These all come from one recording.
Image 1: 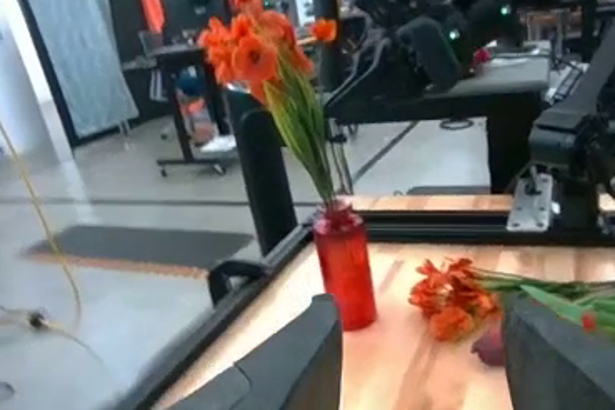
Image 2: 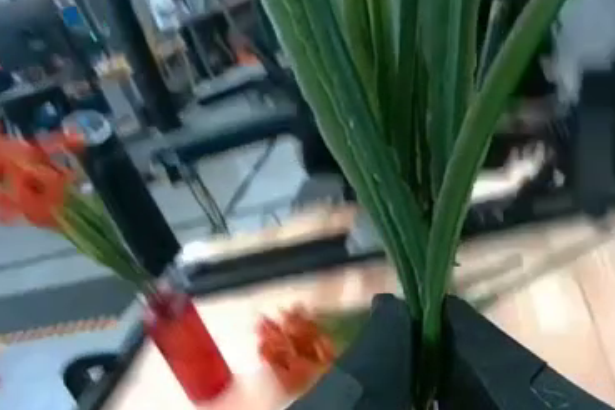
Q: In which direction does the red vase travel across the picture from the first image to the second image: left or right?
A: left
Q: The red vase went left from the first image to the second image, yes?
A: yes
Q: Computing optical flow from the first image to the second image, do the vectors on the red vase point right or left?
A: left
